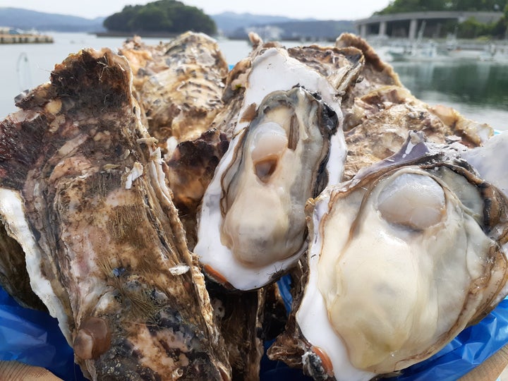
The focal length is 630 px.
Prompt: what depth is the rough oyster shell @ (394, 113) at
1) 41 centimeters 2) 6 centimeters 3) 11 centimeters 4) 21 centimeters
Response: 1)

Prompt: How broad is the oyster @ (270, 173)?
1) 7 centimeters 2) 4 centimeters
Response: 1)

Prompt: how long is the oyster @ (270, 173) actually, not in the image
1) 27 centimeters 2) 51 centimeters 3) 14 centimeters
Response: 3)

